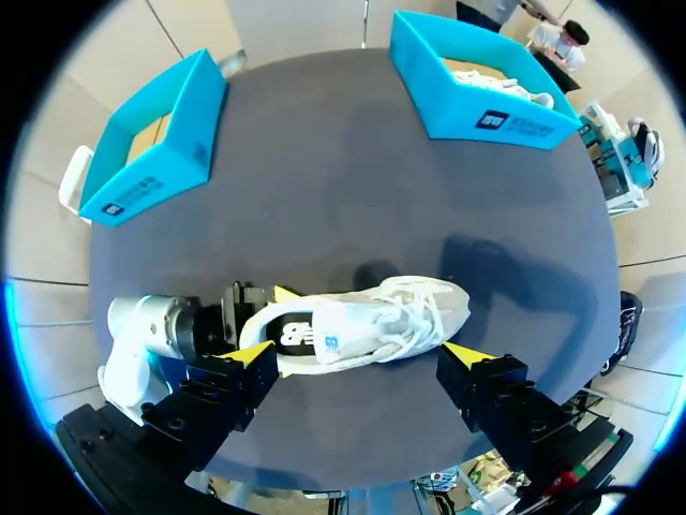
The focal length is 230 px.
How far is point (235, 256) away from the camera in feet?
1.043

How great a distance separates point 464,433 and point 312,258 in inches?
16.62

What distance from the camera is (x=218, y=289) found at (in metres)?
0.312

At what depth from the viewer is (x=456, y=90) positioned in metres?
0.222

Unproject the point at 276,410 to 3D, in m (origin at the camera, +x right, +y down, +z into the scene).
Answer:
(-0.135, 0.241, 0.296)

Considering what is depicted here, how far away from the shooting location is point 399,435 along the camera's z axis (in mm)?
298

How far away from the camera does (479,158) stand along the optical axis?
34.8 cm

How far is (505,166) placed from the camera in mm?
350

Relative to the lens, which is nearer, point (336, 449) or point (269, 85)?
point (336, 449)

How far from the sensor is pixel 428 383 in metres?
0.309

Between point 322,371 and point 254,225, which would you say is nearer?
point 322,371

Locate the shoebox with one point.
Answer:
(151, 181)

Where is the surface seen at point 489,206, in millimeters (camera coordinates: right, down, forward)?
(229, -100, 340)

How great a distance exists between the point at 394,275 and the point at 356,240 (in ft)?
0.245

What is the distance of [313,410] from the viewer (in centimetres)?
29.9

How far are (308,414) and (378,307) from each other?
0.232m

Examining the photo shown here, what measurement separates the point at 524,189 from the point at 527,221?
0.228 feet

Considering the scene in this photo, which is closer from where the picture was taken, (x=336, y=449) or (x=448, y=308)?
(x=448, y=308)
